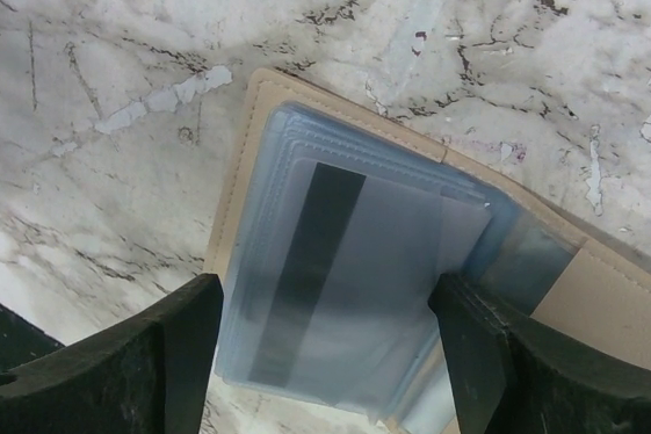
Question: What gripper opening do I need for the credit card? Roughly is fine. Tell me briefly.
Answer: My estimate is 12 mm.

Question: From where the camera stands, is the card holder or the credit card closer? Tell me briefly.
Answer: The closer one is the card holder.

